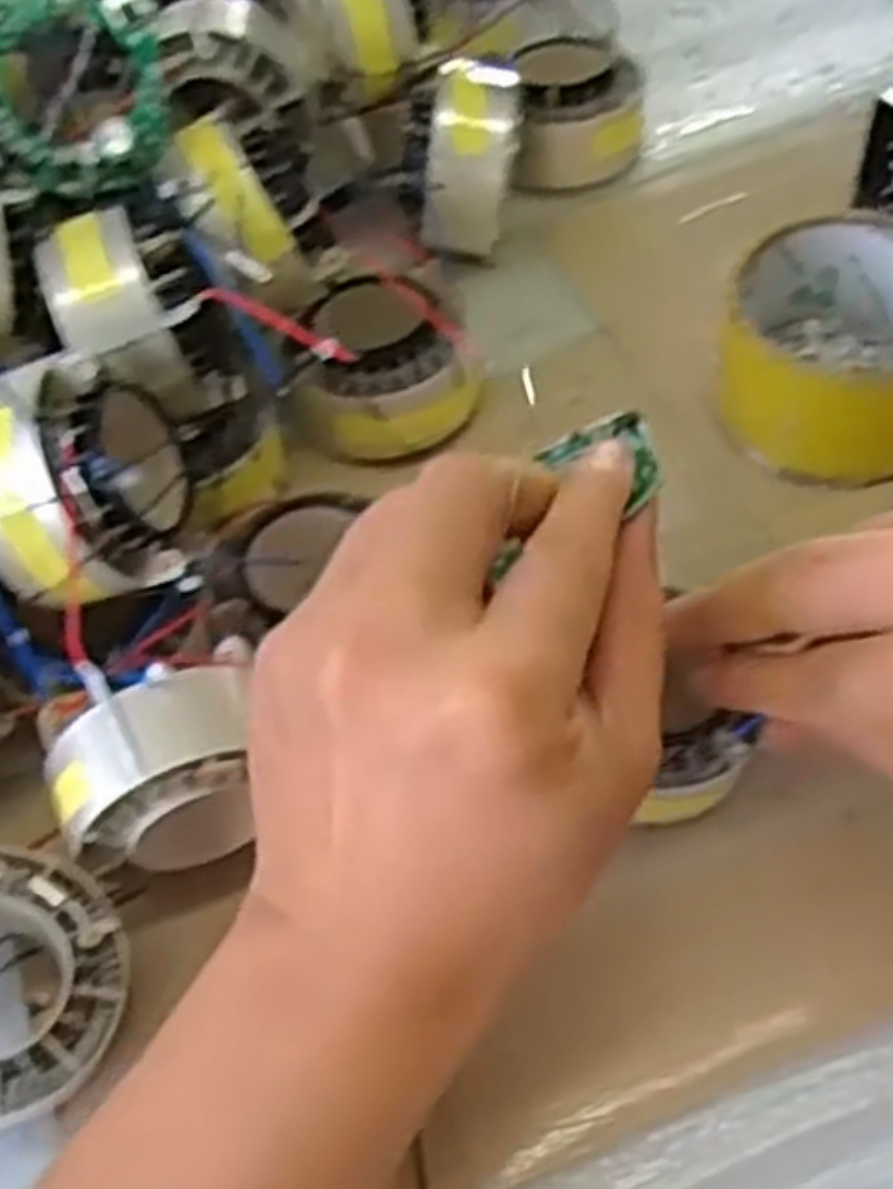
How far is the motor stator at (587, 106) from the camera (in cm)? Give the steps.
Edge pixels: (579, 36), (579, 192)
True span ≈ 6.5 cm
Span in pixels = 192 - 36 = 156 px
Focal length ≈ 1310 px
Distance = focal length · true span / span in pixels = 1310 · 6.5 / 156 = 54.6 cm
